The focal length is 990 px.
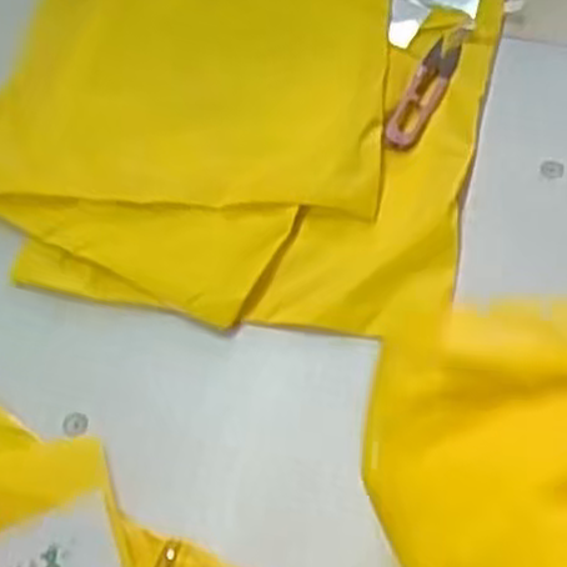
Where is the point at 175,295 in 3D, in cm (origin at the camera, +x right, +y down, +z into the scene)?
(-6.2, 0.7, 57.6)

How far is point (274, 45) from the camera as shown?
68.7cm

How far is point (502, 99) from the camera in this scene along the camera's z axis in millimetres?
632

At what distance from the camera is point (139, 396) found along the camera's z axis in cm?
56.1

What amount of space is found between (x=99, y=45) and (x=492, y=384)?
0.419 meters

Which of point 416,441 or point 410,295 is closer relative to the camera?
point 416,441

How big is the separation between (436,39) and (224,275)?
241 mm

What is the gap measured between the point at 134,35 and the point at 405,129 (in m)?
0.209

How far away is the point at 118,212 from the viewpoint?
0.616 metres

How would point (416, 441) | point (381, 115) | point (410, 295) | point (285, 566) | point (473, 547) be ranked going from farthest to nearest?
1. point (381, 115)
2. point (410, 295)
3. point (285, 566)
4. point (416, 441)
5. point (473, 547)

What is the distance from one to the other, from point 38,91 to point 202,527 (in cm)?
32.2

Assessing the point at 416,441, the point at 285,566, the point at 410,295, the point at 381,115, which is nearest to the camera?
the point at 416,441

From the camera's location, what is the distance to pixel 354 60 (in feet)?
2.174

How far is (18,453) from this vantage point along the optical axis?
52.8cm

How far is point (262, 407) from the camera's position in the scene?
54.6cm

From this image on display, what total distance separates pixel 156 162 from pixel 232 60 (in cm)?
10.0

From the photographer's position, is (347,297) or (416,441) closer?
(416,441)

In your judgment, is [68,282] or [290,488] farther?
[68,282]

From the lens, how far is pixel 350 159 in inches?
24.47

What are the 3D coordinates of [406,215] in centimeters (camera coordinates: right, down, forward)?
(7.5, -4.1, 59.3)

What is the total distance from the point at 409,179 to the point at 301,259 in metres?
0.084

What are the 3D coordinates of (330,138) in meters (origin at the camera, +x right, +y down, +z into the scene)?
(0.030, -0.094, 0.635)

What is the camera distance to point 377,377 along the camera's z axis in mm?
411
